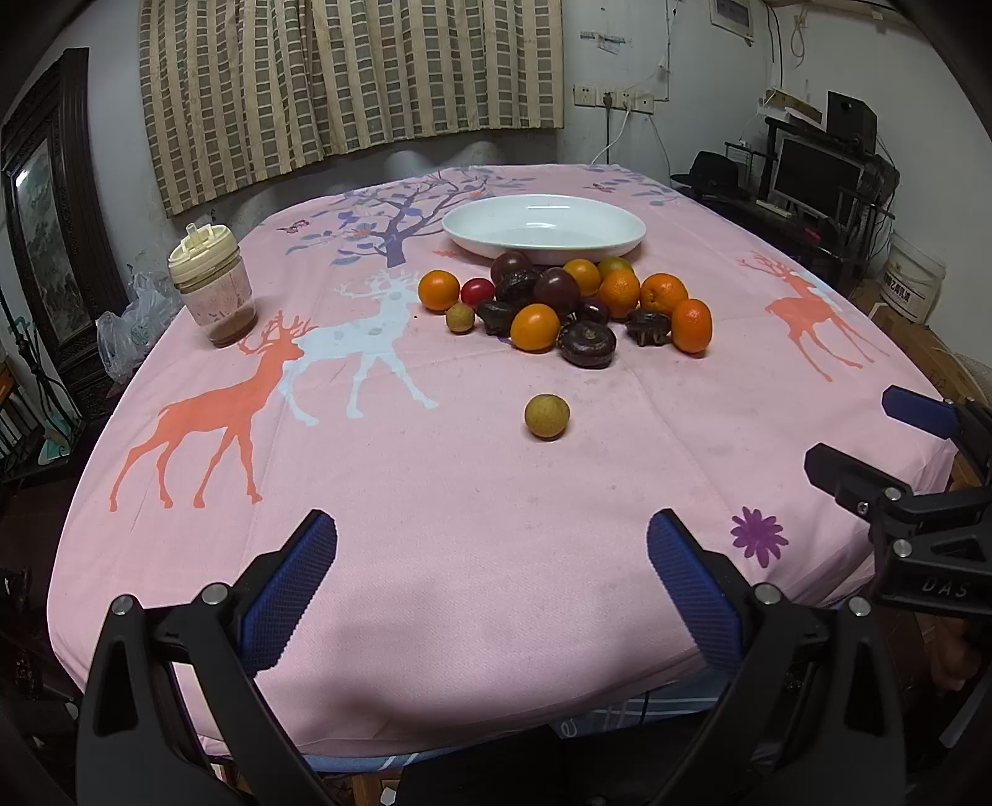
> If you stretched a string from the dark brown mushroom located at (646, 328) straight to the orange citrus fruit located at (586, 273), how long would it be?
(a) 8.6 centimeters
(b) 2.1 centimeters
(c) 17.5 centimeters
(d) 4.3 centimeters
(a)
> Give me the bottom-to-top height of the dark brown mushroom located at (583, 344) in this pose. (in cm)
1.7 centimeters
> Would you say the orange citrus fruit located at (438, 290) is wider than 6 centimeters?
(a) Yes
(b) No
(b)
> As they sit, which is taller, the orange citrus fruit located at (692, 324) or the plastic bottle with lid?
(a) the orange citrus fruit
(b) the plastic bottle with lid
(b)
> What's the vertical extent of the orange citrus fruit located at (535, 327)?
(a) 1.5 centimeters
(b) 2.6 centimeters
(b)
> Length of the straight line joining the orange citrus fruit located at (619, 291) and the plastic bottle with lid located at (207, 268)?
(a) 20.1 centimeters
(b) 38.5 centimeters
(b)
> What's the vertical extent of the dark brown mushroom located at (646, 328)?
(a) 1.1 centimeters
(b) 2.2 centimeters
(b)
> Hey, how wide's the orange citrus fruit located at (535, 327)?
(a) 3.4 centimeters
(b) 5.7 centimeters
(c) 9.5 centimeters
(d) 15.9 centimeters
(a)
